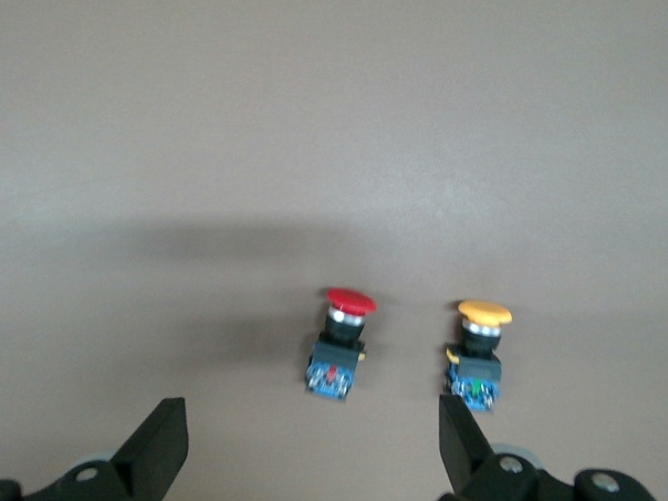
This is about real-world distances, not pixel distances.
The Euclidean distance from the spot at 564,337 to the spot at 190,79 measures 35.0 cm.
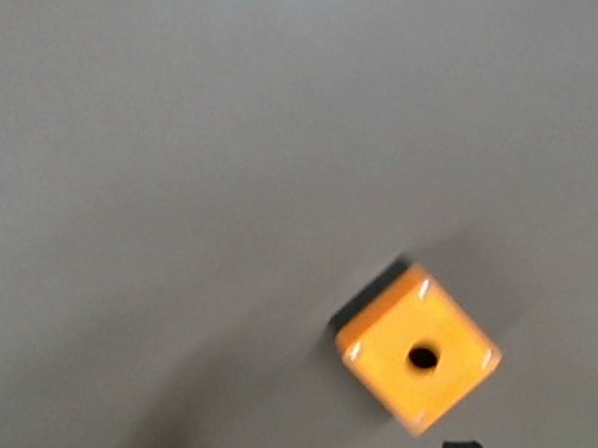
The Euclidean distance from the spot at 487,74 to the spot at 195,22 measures 20.1 cm.
